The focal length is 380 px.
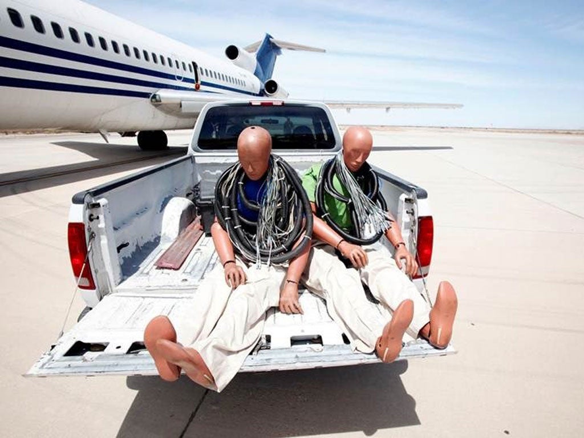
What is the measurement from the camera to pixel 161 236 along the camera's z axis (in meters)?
3.37

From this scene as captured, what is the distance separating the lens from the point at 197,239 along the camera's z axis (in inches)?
132

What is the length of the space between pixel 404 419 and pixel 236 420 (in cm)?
96

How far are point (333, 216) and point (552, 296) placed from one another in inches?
99.3

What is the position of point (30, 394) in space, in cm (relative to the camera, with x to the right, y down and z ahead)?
(-162, 109, 237)

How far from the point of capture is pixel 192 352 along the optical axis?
1.71m

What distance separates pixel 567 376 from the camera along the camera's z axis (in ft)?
8.32

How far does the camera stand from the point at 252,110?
4.31 m

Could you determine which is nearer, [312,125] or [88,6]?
[312,125]

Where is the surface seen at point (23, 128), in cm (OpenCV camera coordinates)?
(-590, -199, 837)

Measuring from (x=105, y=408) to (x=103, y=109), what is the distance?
31.2 ft

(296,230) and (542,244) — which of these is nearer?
(296,230)

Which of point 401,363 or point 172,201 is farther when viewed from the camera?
point 172,201

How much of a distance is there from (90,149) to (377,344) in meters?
16.7

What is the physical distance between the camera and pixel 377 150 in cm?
1784

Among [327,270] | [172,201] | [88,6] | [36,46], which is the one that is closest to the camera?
[327,270]

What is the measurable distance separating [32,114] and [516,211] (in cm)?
980

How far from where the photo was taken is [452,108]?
24312 millimetres

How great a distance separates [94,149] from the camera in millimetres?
15688

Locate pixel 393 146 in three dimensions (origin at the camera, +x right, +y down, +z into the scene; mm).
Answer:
(5519, -3942, 20688)

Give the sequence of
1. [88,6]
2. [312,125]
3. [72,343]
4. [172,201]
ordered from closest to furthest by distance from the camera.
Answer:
[72,343]
[172,201]
[312,125]
[88,6]

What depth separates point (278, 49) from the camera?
90.7 feet

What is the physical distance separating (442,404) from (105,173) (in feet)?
32.0
